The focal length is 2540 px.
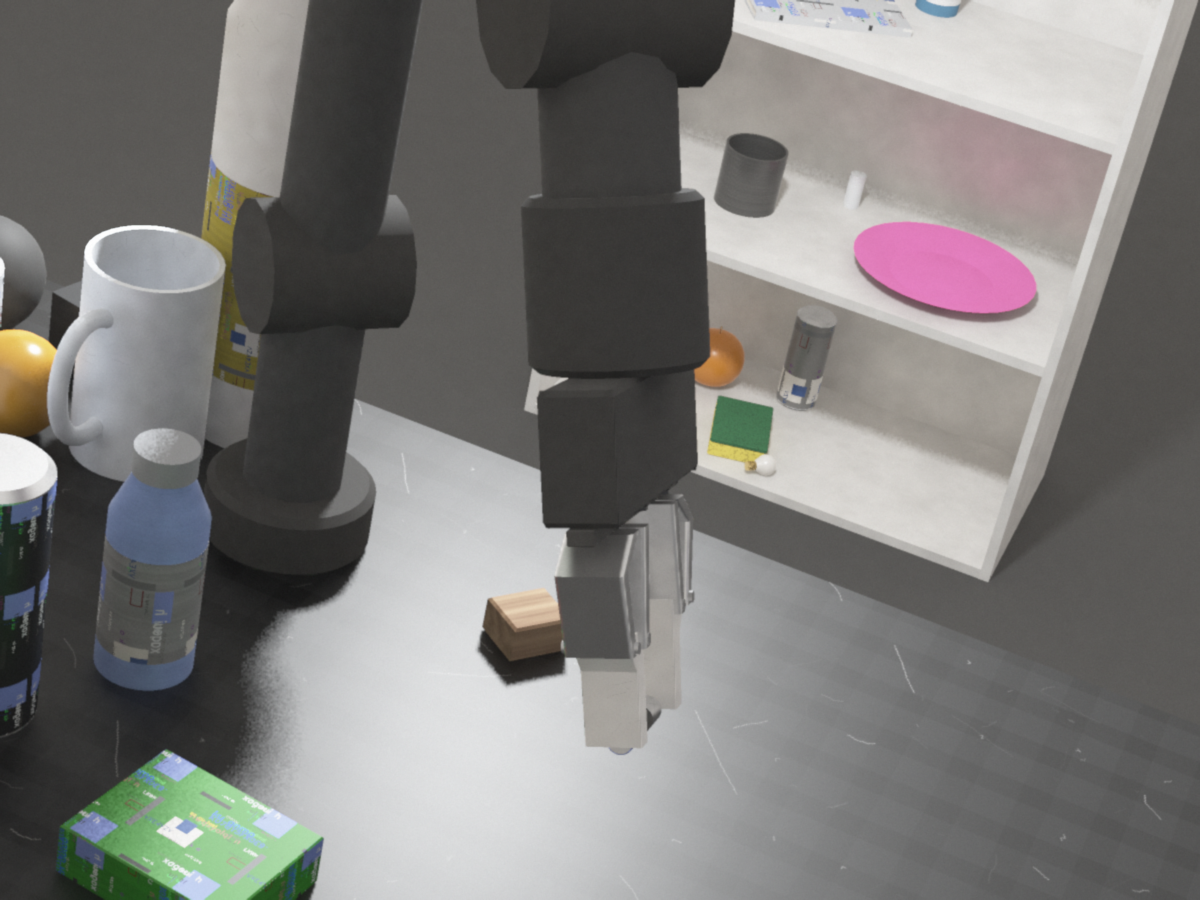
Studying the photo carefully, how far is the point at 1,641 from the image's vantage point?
1099mm

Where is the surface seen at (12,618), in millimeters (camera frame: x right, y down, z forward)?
(-253, 73, 1095)

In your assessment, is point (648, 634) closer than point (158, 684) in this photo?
Yes

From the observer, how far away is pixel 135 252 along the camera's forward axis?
132.7cm

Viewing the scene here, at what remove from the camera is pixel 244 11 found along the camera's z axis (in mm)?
1262

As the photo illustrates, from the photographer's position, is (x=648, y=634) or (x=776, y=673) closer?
(x=648, y=634)

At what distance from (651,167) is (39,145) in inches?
112.48

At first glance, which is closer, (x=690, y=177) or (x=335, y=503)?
(x=335, y=503)

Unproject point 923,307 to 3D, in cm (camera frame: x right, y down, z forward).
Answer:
(38.4, -16.9, 301.6)

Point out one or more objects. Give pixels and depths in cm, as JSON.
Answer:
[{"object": "block", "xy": [524, 623], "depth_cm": 124.7}, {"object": "bottle", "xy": [153, 566], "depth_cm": 114.5}]

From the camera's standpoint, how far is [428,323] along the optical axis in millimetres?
3383

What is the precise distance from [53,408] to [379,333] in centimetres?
206.9

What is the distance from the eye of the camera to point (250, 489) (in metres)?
1.28

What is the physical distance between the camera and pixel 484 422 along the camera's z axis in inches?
125.73

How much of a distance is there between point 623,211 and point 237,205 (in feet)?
1.50

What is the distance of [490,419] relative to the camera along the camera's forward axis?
3.20m

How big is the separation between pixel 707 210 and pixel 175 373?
1.89 meters

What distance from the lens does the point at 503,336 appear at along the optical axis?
11.124 feet
